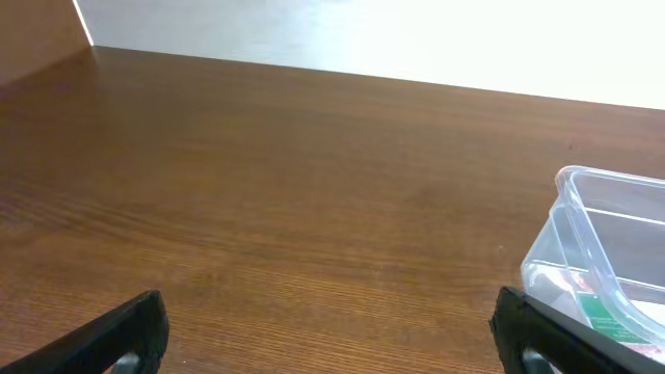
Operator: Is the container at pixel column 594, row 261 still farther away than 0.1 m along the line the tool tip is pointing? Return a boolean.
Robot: false
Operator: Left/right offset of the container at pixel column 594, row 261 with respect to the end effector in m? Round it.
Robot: right: 0.15 m
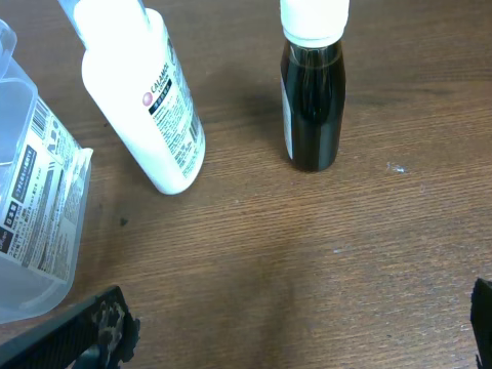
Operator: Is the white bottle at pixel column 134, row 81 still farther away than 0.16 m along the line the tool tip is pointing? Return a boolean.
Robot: false
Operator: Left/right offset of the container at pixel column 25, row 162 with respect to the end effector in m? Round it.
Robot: left: 0.12 m
